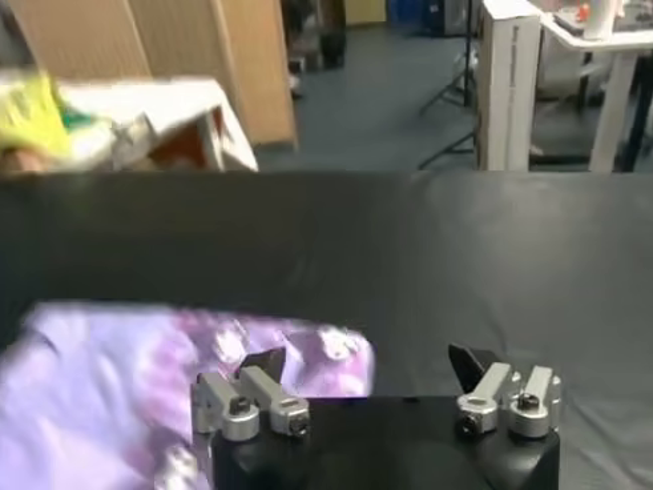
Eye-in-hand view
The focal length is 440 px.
**Question:** What's the camera depth reading for point (x=346, y=240)?
**Answer:** 0.486 meters

**Question:** Could you tell me how far apart point (x=134, y=268) and point (x=346, y=240) really are?
**Answer:** 0.237 meters

**Question:** Quick check: how far is point (x=136, y=422) from point (x=460, y=160)?
**Answer:** 2.426 meters

